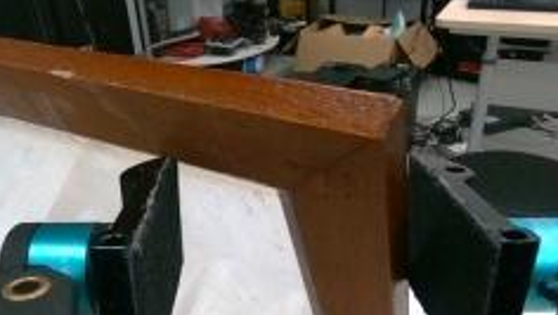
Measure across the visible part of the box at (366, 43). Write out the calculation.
Real size ≈ 70.5 cm
Endpoints: (295, 46), (435, 41)
Apparent size = √((435 - 295)² + (46 - 41)²) = 140 px
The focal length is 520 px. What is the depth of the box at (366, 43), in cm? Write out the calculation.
Depth = focal length × real size / apparent size = 520 × 70.5 / 140 = 261.9 cm
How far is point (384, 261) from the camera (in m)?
0.097
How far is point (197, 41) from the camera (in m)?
3.070
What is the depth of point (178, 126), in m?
0.102
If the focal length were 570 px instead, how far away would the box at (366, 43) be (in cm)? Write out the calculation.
Depth = focal length × real size / apparent size = 570 × 70.5 / 140 = 287.0 cm
